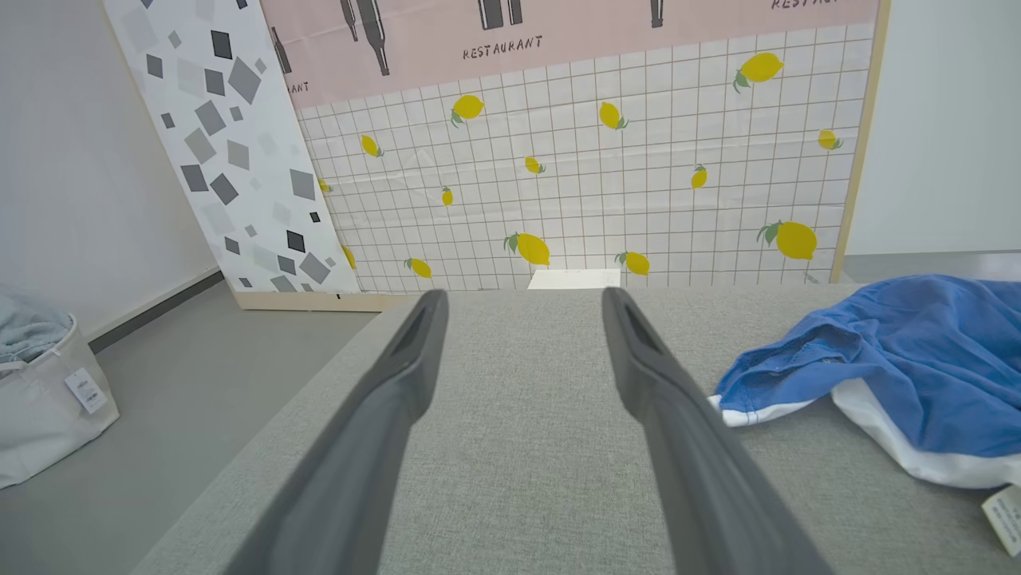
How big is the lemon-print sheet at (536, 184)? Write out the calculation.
True span: about 122.6 cm
Opposite edges: (330, 206), (854, 151)
Apparent span = sqrt((854 - 330)^2 + (206 - 151)^2) = 527 px
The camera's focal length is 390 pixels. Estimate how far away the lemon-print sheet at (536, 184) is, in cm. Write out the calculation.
Depth = focal length * true span / apparent span = 390 * 122.6 / 527 = 90.7 cm
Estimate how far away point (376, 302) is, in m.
1.229
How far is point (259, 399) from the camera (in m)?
0.985
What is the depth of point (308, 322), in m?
1.298
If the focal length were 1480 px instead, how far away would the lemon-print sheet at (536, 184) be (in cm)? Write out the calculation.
Depth = focal length * true span / apparent span = 1480 * 122.6 / 527 = 344.3 cm
